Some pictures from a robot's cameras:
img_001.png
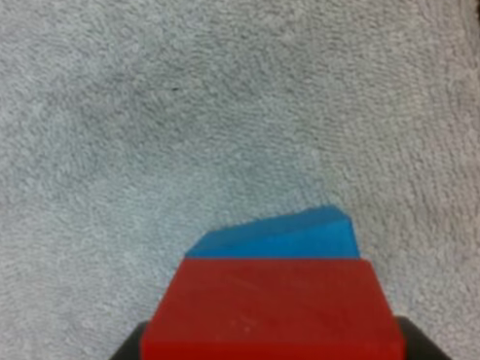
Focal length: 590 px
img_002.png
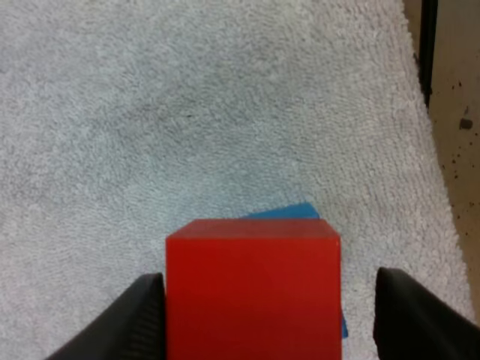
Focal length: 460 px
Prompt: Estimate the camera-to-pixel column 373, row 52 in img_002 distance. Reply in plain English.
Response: The camera is 17.5 centimeters from pixel column 373, row 52 in img_002.

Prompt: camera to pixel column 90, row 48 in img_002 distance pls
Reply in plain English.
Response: Approximately 17.6 centimeters.

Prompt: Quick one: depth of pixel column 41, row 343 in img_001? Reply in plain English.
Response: It's roughly 18.6 centimeters from the lens.

